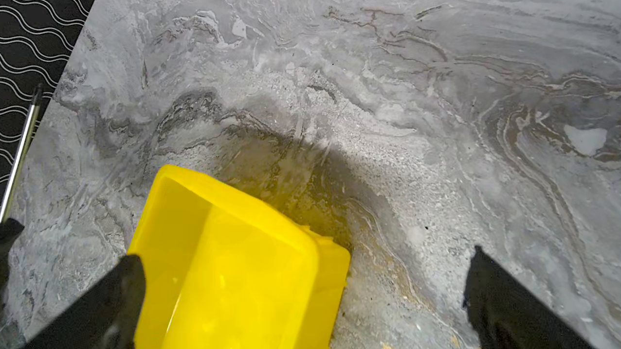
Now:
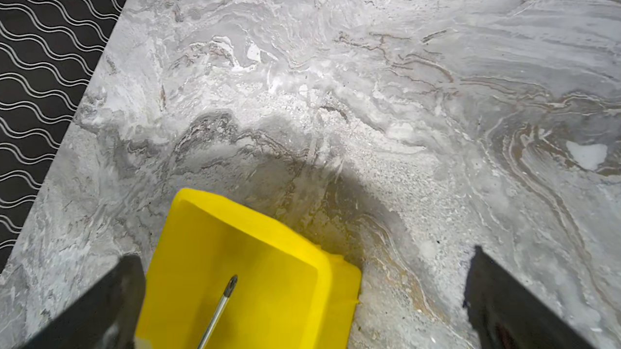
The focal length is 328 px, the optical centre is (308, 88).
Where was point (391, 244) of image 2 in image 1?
[378, 229]
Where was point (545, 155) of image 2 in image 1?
[541, 140]
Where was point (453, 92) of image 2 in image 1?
[447, 71]
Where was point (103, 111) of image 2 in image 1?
[84, 88]
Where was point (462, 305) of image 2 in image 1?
[452, 296]
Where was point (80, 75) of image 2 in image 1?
[59, 50]
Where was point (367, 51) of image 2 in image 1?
[357, 27]
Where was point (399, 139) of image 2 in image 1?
[389, 120]
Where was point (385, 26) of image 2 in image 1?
[377, 1]
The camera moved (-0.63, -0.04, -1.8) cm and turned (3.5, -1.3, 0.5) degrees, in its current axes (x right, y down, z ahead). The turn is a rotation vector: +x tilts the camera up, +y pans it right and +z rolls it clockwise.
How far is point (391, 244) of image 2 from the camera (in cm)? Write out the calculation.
Match in image 1: (378, 229)
Lens distortion: small, but non-square pixels can throw off triangulation
Depth by eye ≈ 26.9 cm
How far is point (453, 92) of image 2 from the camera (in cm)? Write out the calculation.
Match in image 1: (447, 71)
Lens distortion: small
Corrected for the turn = (447, 71) rotated by (-3.5, 1.3, -0.5) degrees = (456, 90)
Shift in x = 456 - 453 = 3 px, too small to triangulate
Depth by eye ≈ 28.8 cm
